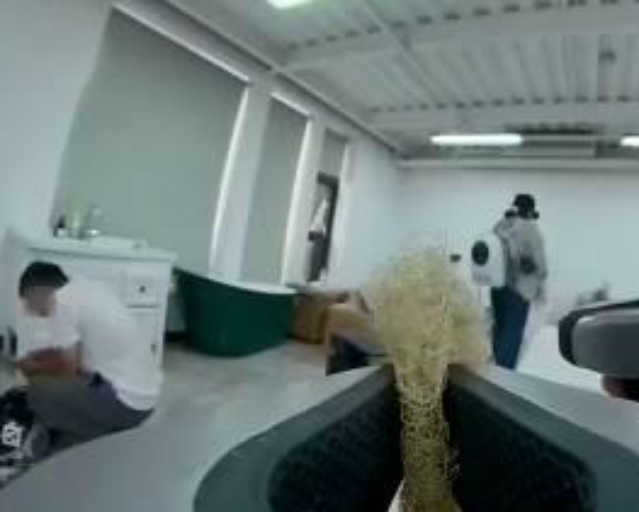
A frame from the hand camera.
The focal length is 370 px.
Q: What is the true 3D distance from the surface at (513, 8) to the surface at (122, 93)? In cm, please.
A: 308.0 centimetres
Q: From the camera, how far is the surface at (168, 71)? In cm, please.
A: 294.2 centimetres
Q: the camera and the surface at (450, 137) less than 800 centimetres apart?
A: yes
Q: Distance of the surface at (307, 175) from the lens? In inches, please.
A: 177.8 inches
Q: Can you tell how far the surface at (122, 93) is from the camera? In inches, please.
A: 105.9 inches
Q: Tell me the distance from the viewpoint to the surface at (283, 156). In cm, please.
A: 425.0 centimetres
